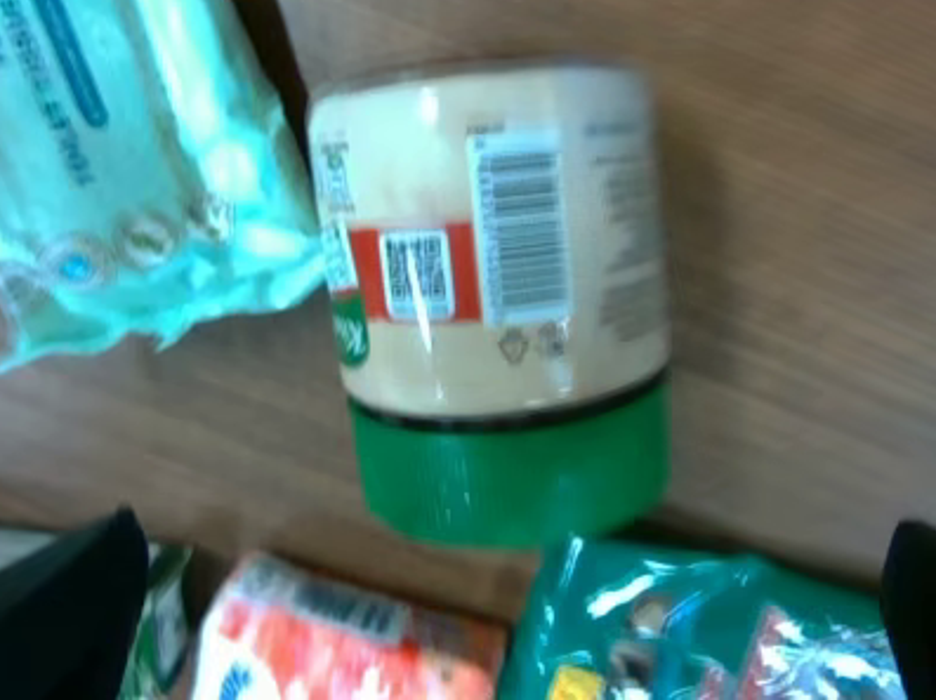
In gripper coordinates, the offset from the fingertips to the jar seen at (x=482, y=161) is 0.5 cm to the left, 3.5 cm up and 5.1 cm forward.
